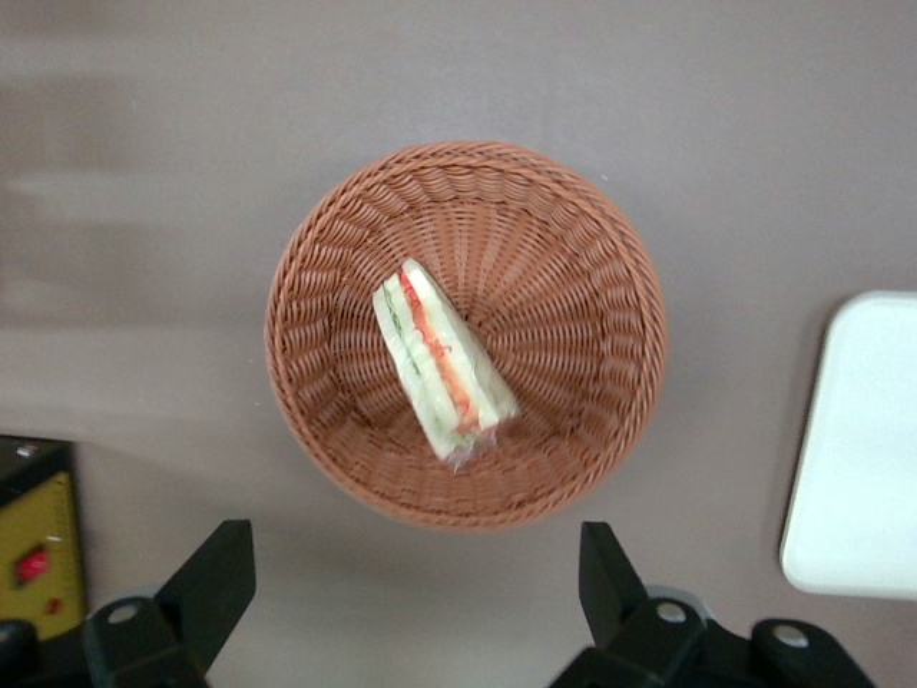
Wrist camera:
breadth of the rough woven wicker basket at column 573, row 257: 28.9 cm
